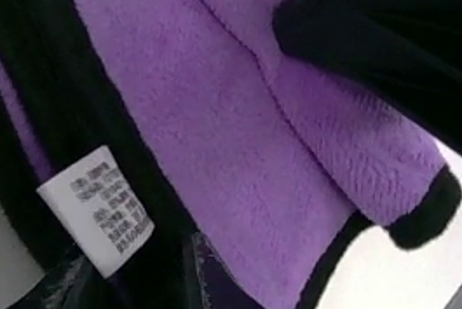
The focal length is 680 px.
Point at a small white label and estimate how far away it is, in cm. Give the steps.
Position in the image: (89, 194)
Edge pixels: (70, 167), (135, 252)
Size in the image = √((135 - 70)² + (252 - 167)²) = 107 px
Physical size ≈ 2.4 cm
Distance = focal length × physical size / size in the image = 680 × 2.4 / 107 = 15.3 cm
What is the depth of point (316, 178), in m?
0.209
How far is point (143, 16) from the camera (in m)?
0.172
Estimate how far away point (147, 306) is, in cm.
16.0
